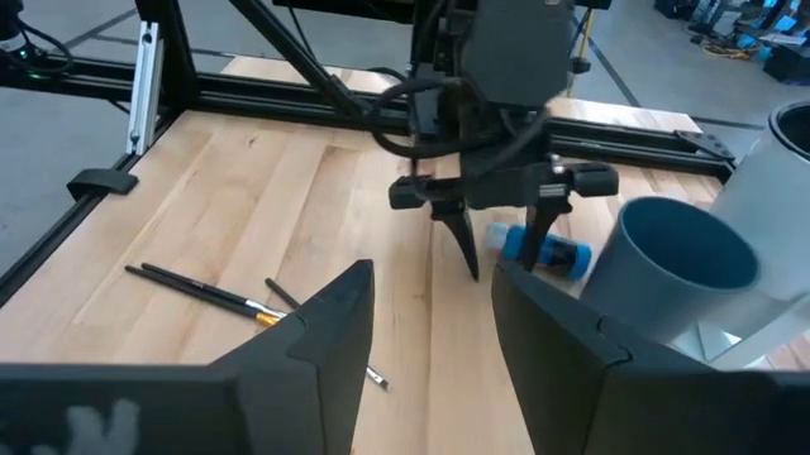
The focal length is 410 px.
Query: To bring the dark blue cup at 685,264 to the blue paint bottle at 542,250, is the motion to the right or to the left in the image?
Result: left
Query: moving the gripper 0.62 m forward: do the fingertips end up short of the blue paint bottle at 542,250?
Result: No
